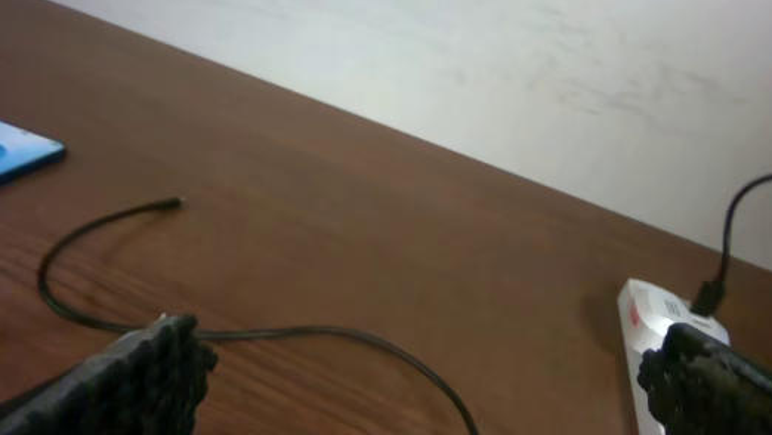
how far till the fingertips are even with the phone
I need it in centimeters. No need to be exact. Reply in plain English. About 27 cm, forward only.
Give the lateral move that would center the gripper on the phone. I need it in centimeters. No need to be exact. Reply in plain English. Approximately 34 cm to the left.
